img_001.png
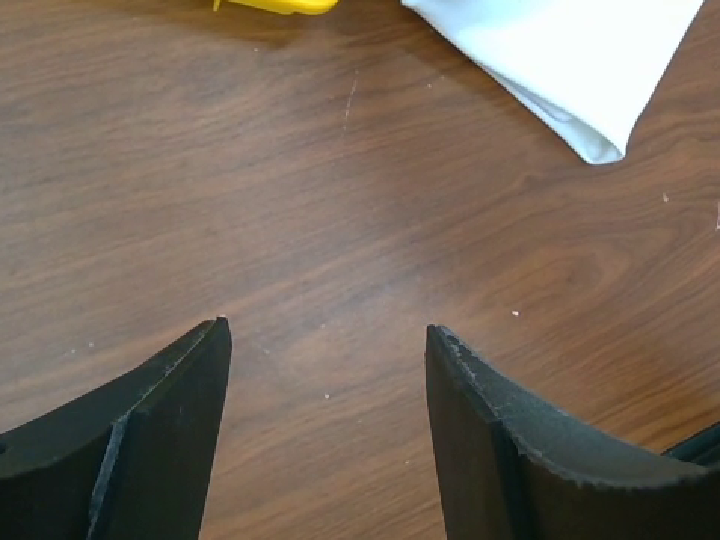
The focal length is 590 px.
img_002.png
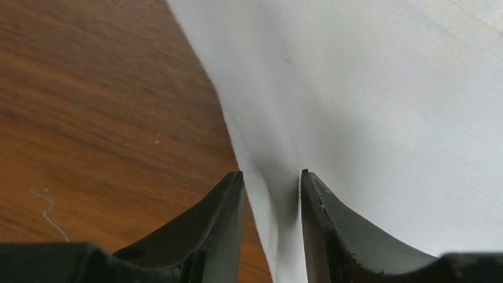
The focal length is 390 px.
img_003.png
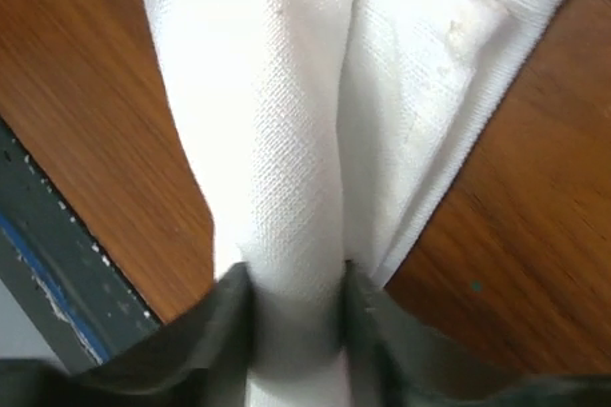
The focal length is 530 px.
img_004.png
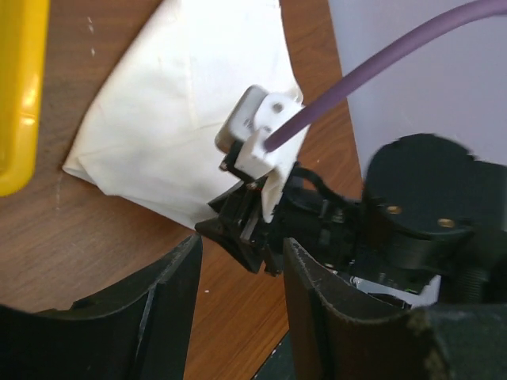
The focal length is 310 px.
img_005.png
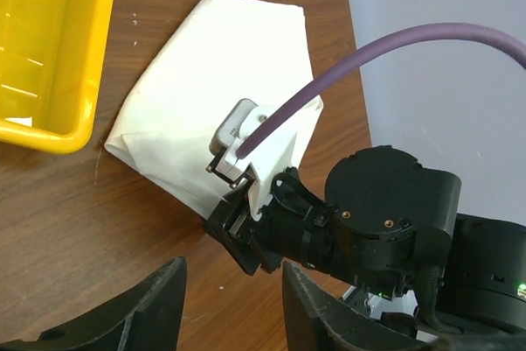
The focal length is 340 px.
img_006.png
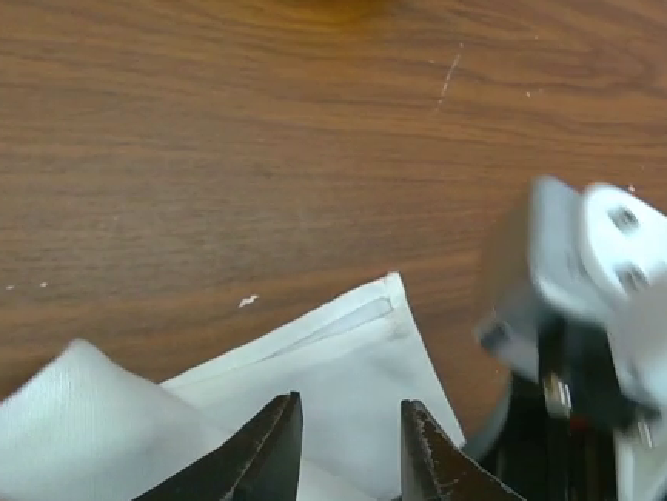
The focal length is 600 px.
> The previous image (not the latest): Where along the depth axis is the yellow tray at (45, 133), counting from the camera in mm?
In camera coordinates, the yellow tray at (45, 133) has a depth of 207 millimeters.
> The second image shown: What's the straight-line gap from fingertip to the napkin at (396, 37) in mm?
Distance from the claw tips to the napkin at (396, 37) is estimated at 71 millimeters.
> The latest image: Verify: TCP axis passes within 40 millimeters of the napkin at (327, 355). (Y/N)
N
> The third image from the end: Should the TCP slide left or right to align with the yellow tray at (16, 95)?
The yellow tray at (16, 95) lies to the gripper's left.
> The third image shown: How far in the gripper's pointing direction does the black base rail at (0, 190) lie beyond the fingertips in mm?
The fingertips would draw level with the black base rail at (0, 190) after a forward move of 104 millimeters.
